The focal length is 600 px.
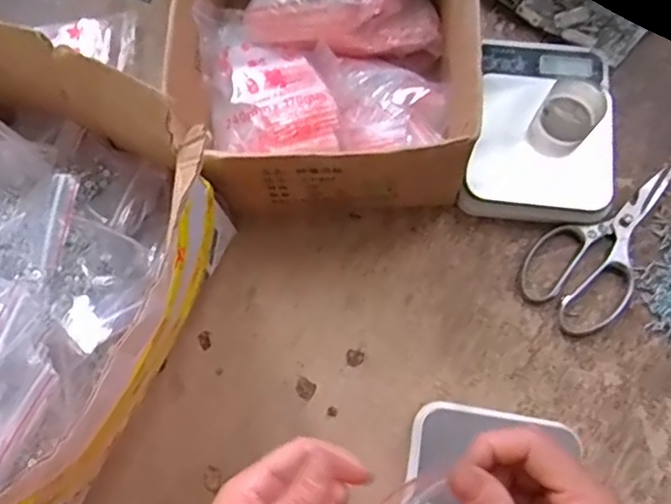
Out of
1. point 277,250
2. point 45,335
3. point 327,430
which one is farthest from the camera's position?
point 277,250

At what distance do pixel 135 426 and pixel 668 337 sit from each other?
19.93 inches

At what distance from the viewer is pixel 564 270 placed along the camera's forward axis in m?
0.589

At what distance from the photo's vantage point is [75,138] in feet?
1.739

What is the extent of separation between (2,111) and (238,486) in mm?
411

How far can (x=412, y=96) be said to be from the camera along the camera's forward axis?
584mm

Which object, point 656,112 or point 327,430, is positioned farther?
point 656,112

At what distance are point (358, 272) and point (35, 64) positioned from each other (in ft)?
1.087

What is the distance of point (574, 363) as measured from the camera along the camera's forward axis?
0.565 metres

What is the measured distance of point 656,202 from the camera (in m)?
0.608

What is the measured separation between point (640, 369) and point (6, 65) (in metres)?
0.594

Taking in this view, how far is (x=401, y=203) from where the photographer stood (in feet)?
1.927

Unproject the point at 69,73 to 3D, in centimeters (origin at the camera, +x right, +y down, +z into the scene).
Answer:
(-19.1, -12.8, 42.8)

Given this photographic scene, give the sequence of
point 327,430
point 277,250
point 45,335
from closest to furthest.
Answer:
1. point 45,335
2. point 327,430
3. point 277,250

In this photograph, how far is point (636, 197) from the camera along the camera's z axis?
1.994 ft

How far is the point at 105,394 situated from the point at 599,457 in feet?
1.401

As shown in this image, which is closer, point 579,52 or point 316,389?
point 316,389

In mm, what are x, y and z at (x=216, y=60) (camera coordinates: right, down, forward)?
(-121, -195, 610)

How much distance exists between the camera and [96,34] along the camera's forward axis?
0.661 m

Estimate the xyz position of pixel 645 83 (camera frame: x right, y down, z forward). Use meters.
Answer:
(0.335, -0.182, 0.655)

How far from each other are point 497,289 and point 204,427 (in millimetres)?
309

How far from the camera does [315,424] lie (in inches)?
21.75

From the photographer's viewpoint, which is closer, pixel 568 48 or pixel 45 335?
pixel 45 335
